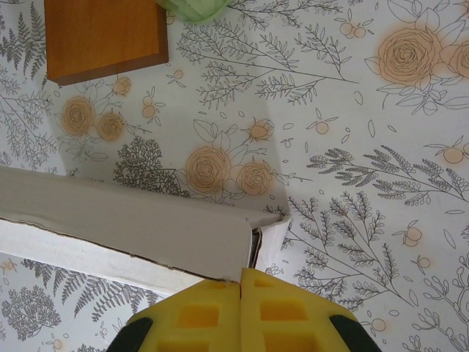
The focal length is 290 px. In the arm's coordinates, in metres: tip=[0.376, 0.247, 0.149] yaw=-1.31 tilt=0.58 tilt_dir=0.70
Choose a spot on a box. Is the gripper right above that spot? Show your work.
Box: at (147, 240)
Going straight down, the gripper lands at: (284, 235)
Error right in the picture ≈ -0.027 m
Error up in the picture ≈ 0.014 m
Picture right, in the arm's axes = (cos(yaw), sin(yaw)) = (cos(-1.31), sin(-1.31)) = (0.258, -0.966)
Picture up, in the arm's axes = (-sin(yaw), cos(yaw)) = (0.966, 0.258)
Move = error right × picture right + error up × picture up = -0.027 × (0.258, -0.966) + 0.014 × (0.966, 0.258) = (0.007, 0.030) m
Target = tip + move = (0.376, 0.247) + (0.007, 0.030) = (0.383, 0.277) m
Distance to move = √(0.007² + 0.030²) = 0.031 m
Lined up (within 0.02 m)? 0.031 ≥ 0.02, so no
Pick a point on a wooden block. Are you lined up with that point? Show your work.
Wooden block: at (97, 38)
Going straight down, the gripper lands at: (284, 235)
Error right in the picture ≈ -0.159 m
Error up in the picture ≈ 0.174 m
Picture right, in the arm's axes = (cos(yaw), sin(yaw)) = (cos(-1.31), sin(-1.31)) = (0.258, -0.966)
Picture up, in the arm's axes = (-sin(yaw), cos(yaw)) = (0.966, 0.258)
Move = error right × picture right + error up × picture up = -0.159 × (0.258, -0.966) + 0.174 × (0.966, 0.258) = (0.127, 0.198) m
Target = tip + move = (0.376, 0.247) + (0.127, 0.198) = (0.503, 0.445) m
Distance to move = √(0.127² + 0.198²) = 0.235 m
Lined up (within 0.02 m)? 0.235 ≥ 0.02, so no
